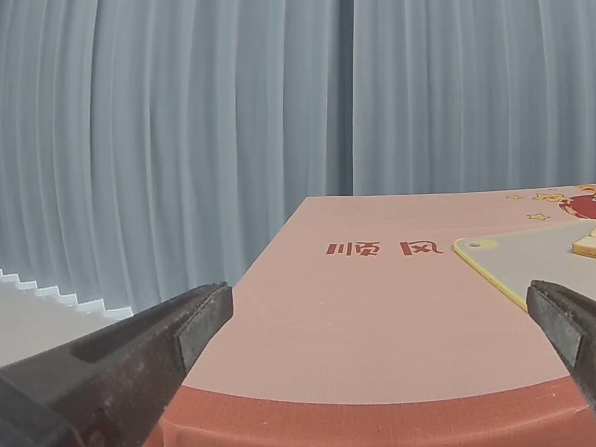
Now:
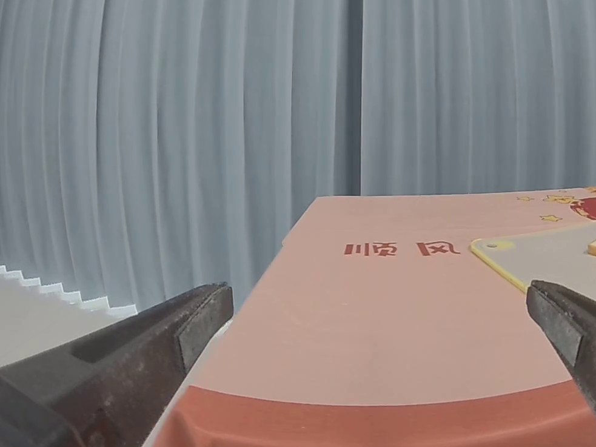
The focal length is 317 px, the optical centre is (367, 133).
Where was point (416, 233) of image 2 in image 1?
[400, 233]
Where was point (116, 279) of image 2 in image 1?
[111, 281]
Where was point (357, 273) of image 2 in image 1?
[337, 273]
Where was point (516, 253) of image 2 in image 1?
[499, 252]
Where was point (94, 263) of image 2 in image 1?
[89, 265]
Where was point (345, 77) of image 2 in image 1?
[336, 77]
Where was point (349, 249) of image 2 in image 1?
[331, 249]
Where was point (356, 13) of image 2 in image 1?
[346, 13]
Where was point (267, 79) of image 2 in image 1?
[259, 79]
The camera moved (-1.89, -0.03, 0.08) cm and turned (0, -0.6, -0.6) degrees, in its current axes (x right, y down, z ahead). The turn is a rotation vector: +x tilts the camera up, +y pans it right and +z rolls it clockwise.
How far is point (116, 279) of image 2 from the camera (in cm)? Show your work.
Same point in image 1: (111, 281)
Lens distortion: too large to triangulate
Depth by eye ~ 118.6 cm
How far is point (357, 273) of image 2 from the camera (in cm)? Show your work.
Same point in image 1: (337, 273)
Lens distortion: too large to triangulate
Depth by eye ~ 31.9 cm
